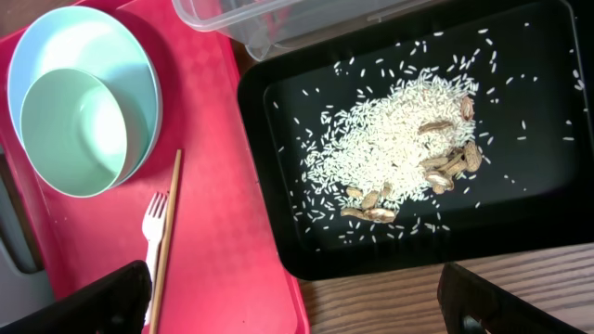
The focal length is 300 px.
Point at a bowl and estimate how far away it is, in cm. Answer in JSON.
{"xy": [83, 144], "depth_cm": 32.4}
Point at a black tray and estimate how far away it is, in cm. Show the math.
Location: (535, 218)
Edges: (254, 158), (584, 112)
Apparent span = √((584 - 254)² + (158 - 112)²) = 333 px
True span ≈ 26.0 cm
Distance = focal length × true span / apparent span = 300 × 26.0 / 333 = 23.4 cm
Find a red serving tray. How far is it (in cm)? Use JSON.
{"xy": [232, 290], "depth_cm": 31.6}
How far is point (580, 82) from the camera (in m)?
0.226
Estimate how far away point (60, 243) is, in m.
0.359
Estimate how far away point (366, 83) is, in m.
0.259
